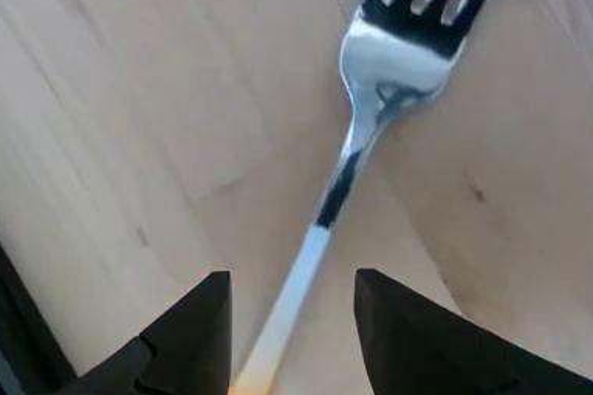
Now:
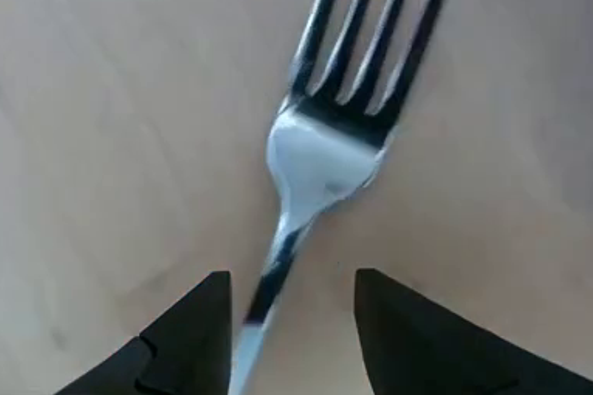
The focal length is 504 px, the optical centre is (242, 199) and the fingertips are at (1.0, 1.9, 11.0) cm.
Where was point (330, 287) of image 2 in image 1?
[394, 196]
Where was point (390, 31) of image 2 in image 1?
out of view
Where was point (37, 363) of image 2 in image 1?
[125, 258]
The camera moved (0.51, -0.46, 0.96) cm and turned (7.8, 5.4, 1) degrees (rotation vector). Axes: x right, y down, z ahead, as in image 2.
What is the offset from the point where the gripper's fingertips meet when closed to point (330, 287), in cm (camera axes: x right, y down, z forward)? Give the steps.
In image 1: (394, 196)
Lens distortion: small
With the camera's turn undone = (394, 196) rotated by (-7.8, -5.4, -1) degrees = (345, 262)
Disparity in y = 262 - 287 = -25 px
Pixels from centre = 262 - 199 = 63 px
Depth = (focal length × move down - pixels from centre × move ahead) / disparity = (504 × (-0.46) - 63 × 0.96) / (-25) = (-231.84 - 60.48) / (-25) = -292.32 / (-25) = 11.7 cm
Right of the camera = (x - centre x) × depth / focal length = (330 - 242) × 11.7 / 504 = 2.0 cm
Down from the camera = (y - centre y) × depth / focal length = (287 - 199) × 11.7 / 504 = 2.0 cm
Offset = (right, down, depth) - fingertips = (2.0, 2.0, 11.7) - (1.0, 1.9, 11.0) = (1.0, 0.1, 0.7) cm
Between the fingers? maybe
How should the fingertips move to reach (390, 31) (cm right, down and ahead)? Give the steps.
In image 1: out of view, so can't triangulate
Estimated depth ≈ 10.2 cm
Right of the camera = (x - centre x) × depth / focal length = (390 - 242) × 10.2 / 504 = 3.0 cm
Down from the camera = (y - centre y) × depth / focal length = (31 - 199) × 10.2 / 504 = -3.4 cm
Offset = (right, down, depth) - fingertips = (3.0, -3.4, 10.2) - (1.0, 1.9, 11.0) = (2.0, -5.3, -0.8) cm
Between the fingers? no
